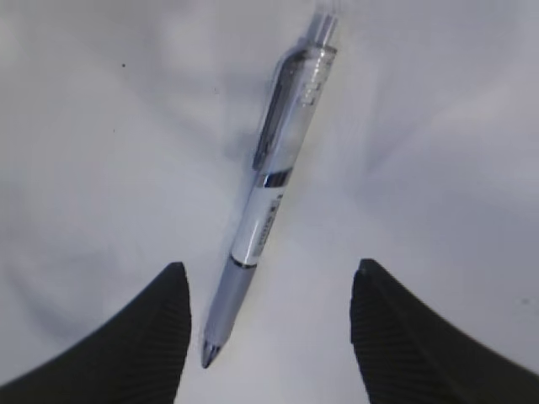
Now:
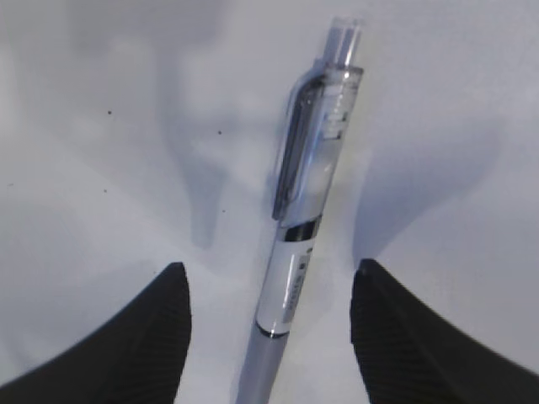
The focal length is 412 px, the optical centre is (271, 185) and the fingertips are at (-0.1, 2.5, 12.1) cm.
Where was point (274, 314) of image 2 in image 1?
[247, 249]
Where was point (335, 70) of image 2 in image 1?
[314, 47]
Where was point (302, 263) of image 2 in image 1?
[273, 206]
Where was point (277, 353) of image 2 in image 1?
[246, 281]
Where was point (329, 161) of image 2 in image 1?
[303, 122]
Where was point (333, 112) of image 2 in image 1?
[309, 81]
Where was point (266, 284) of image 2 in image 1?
[242, 223]
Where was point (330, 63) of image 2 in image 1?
[311, 42]
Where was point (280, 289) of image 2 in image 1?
[253, 228]
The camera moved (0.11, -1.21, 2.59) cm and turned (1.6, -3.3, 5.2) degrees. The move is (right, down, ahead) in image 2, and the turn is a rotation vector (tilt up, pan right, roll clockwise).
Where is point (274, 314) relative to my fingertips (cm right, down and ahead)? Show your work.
In image 1: (247, 249)
Lens distortion: small
Without the rotation = (247, 249) rotated by (-1.6, 3.3, -5.2) degrees = (277, 262)
Disparity in y = 262 − 314 = -52 px
Pixels from centre = 262 − 185 = 77 px
Depth = (focal length × move down − pixels from centre × move ahead) ÷ disparity = (412 × (-1.21) − 77 × 2.59) ÷ (-52) = (-498.52 − 199.43) ÷ (-52) = -697.95 ÷ (-52) = 13.4 cm
Right of the camera = (x − centre x) × depth ÷ focal length = (274 − 271) × 13.4 ÷ 412 = 0.1 cm
Down from the camera = (y − centre y) × depth ÷ focal length = (314 − 185) × 13.4 ÷ 412 = 4.2 cm
Offset = (right, down, depth) − fingertips = (0.1, 4.2, 13.4) − (-0.1, 2.5, 12.1) = (0.2, 1.7, 1.3) cm
Between the fingers? no
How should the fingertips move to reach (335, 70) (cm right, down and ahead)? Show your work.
In image 1: (314, 47)
Lens distortion: small
Without the rotation = (314, 47) rotated by (-1.6, 3.3, -5.2) degrees = (325, 54)
Disparity in y = 54 − 70 = -16 px
Pixels from centre = 54 − 185 = -131 px
Depth = (focal length × move down − pixels from centre × move ahead) ÷ disparity = (412 × (-1.21) − (-131) × 2.59) ÷ (-16) = (-498.52 − (-339.29)) ÷ (-16) = -159.23 ÷ (-16) = 10.0 cm
Right of the camera = (x − centre x) × depth ÷ focal length = (335 − 271) × 10.0 ÷ 412 = 1.6 cm
Down from the camera = (y − centre y) × depth ÷ focal length = (70 − 185) × 10.0 ÷ 412 = -2.8 cm
Offset = (right, down, depth) − fingertips = (1.6, -2.8, 10.0) − (-0.1, 2.5, 12.1) = (1.7, -5.3, -2.1) cm
Between the fingers? no
